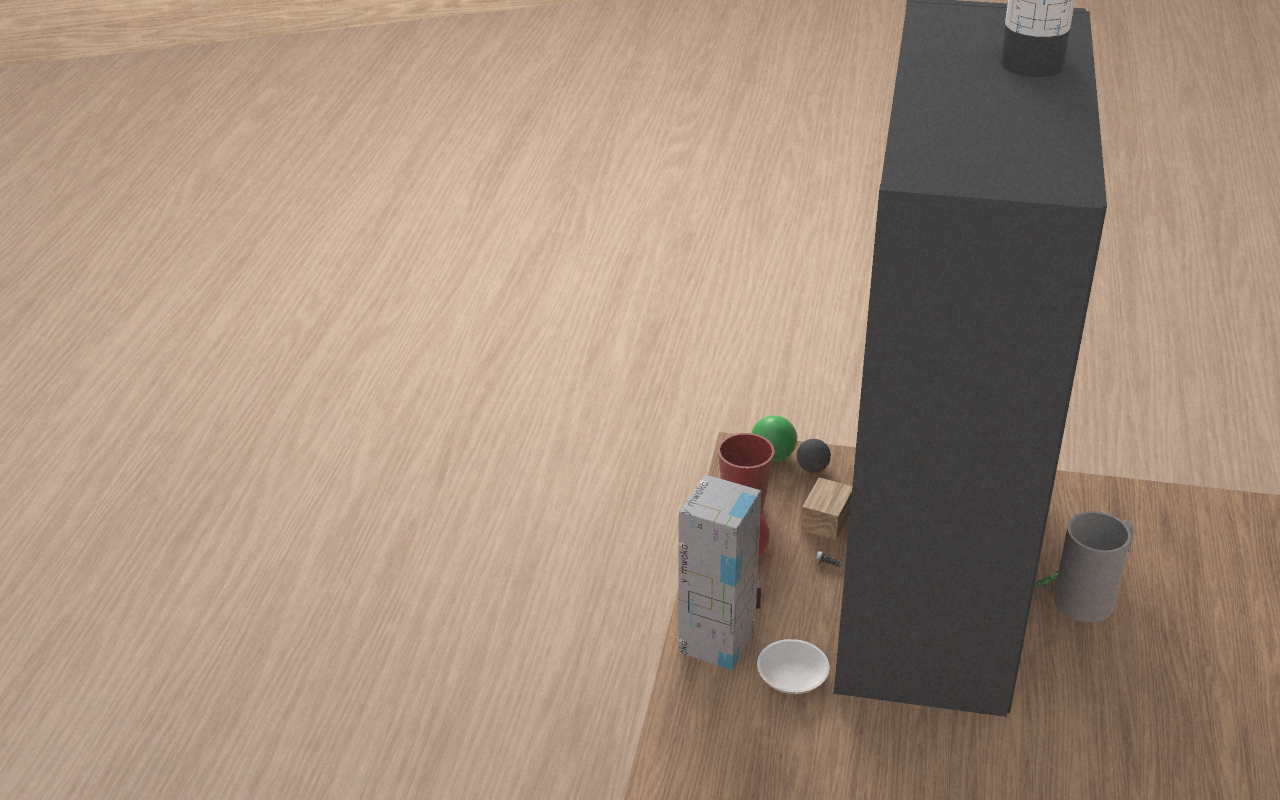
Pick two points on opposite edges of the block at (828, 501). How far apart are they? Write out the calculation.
True size ≈ 6.7 cm
Edge pixels: (819, 534), (834, 482)
Size in the image = √((834 - 819)² + (534 - 482)²) = 54 px
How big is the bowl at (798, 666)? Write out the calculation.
True size ≈ 7.7 cm
Edge pixels: (757, 666), (828, 666)
Size in the image = 828 - 757 = 71 px
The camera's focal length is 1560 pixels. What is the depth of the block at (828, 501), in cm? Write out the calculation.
Depth = focal length · true size / size in the image = 1560 · 6.7 / 54 = 193.6 cm
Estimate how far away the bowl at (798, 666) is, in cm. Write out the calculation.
Depth = focal length · true size / size in the image = 1560 · 7.7 / 71 = 169.2 cm
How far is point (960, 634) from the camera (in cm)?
158.1
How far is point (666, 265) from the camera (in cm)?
354.0
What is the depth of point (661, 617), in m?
2.64
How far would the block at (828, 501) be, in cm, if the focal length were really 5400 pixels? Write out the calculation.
Depth = focal length · true size / size in the image = 5400 · 6.7 / 54 = 670.0 cm
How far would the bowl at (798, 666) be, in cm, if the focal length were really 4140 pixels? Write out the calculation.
Depth = focal length · true size / size in the image = 4140 · 7.7 / 71 = 449.0 cm
